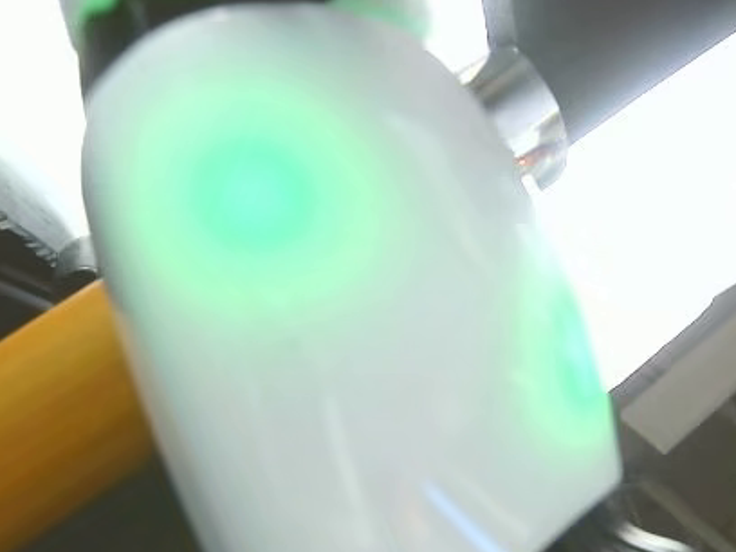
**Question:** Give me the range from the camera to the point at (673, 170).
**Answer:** approximately 20.4 inches

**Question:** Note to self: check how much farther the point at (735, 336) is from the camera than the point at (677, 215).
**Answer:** approximately 48.0 inches

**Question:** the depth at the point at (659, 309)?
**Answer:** approximately 26.3 inches

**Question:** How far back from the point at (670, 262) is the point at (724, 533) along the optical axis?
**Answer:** approximately 40.8 inches

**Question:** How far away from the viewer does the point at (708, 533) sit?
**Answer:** approximately 65.7 inches

